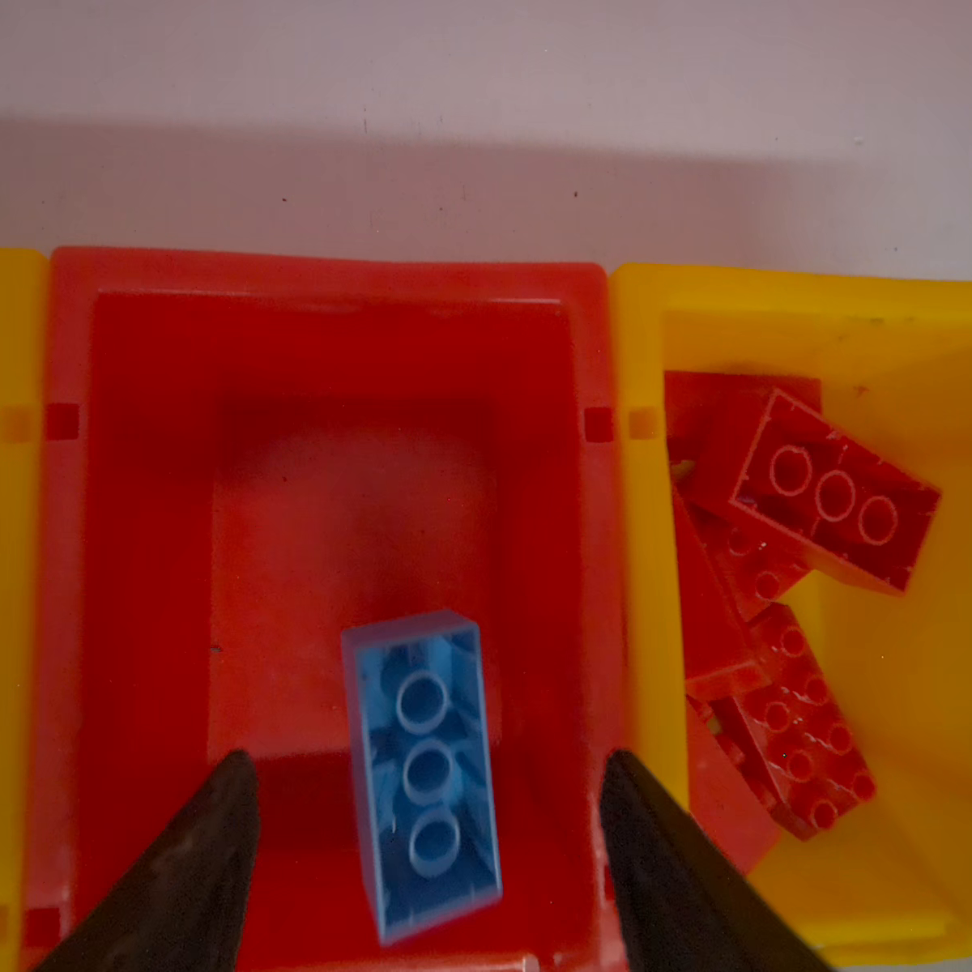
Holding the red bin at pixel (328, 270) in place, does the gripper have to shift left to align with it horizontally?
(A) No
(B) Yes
B
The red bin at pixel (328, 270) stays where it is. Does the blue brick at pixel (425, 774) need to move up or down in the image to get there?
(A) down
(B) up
B
